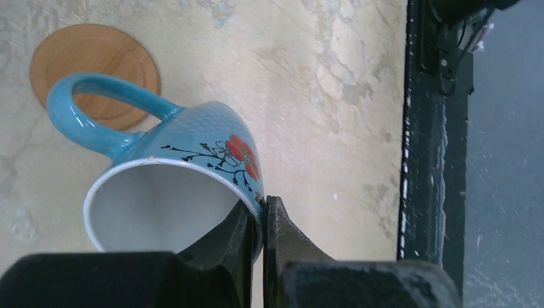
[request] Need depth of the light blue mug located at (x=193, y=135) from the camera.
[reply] 12.6 centimeters
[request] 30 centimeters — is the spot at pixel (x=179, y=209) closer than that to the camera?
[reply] Yes
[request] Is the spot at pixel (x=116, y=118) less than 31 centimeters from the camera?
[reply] Yes
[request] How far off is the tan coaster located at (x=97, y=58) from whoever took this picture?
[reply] 22.4 centimeters
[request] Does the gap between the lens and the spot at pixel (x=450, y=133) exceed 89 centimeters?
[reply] No
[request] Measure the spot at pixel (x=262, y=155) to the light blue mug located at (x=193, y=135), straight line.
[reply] 15.7 centimeters
